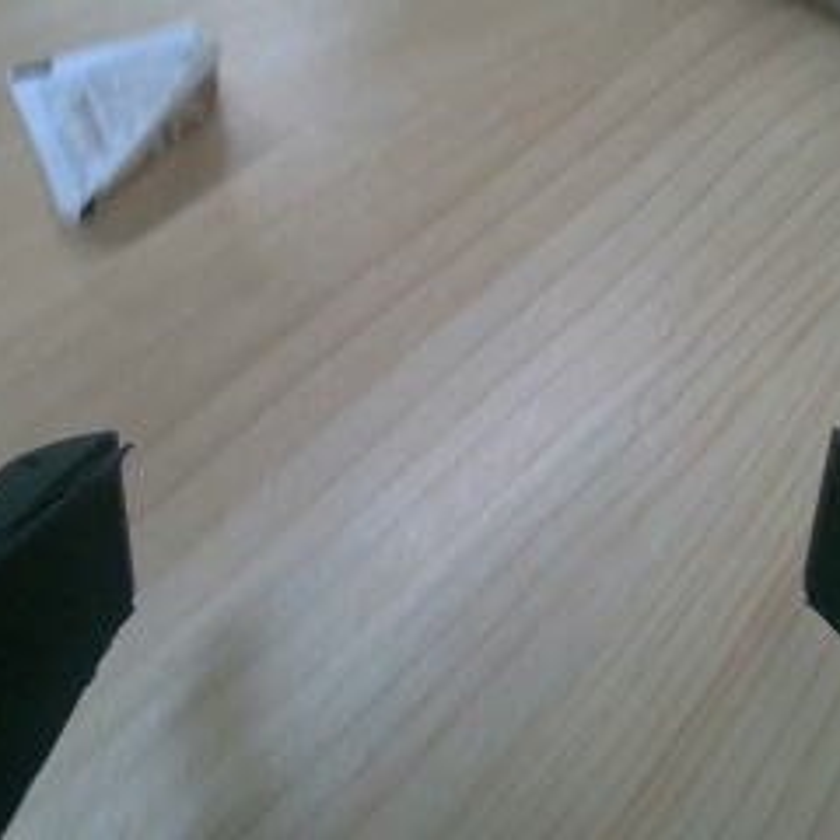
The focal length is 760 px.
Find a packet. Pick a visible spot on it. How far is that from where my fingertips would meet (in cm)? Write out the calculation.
Where the fingertips would meet: pixel (450, 470), depth ≈ 11.4 cm
Packet: pixel (113, 106), depth ≈ 17.3 cm
Ahead = object depth - fingertip depth = 17.3 - 11.4 = 5.9 cm
Right of the fingertips ≈ -7.2 cm
Down from the fingertips ≈ -7.9 cm
Distance = sqrt(ahead^2 + right^2 + down^2) = sqrt(5.9^2 + (-7.2)^2 + (-7.9)^2) = 12.2 cm
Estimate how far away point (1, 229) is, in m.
0.172
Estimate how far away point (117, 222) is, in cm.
17.3
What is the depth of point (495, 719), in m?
0.123
